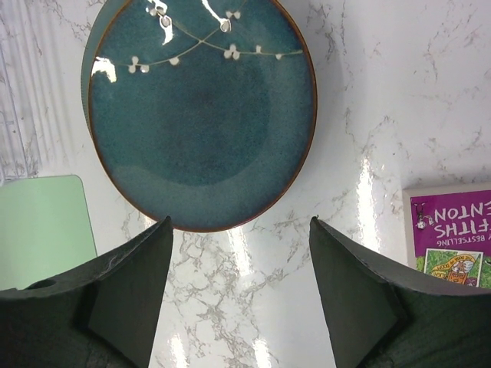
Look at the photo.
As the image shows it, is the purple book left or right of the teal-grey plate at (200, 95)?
right

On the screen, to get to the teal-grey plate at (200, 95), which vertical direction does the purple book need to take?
up

